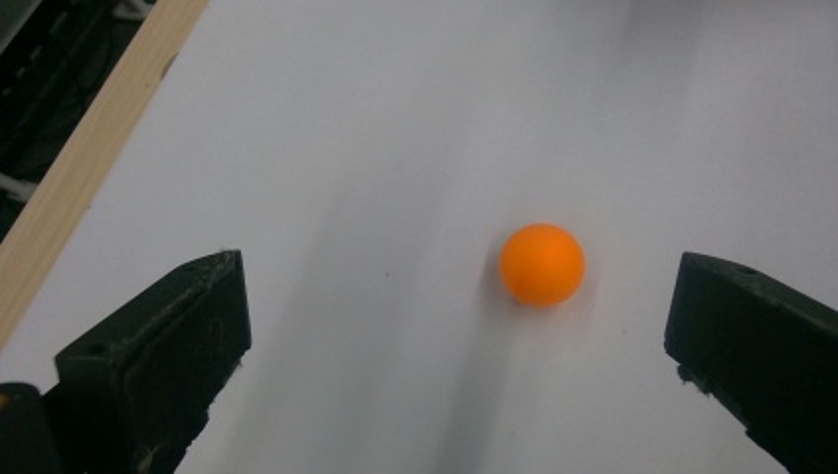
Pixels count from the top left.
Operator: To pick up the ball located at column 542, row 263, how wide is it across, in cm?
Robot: 3.9
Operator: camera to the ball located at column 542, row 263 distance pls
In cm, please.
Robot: 19.3
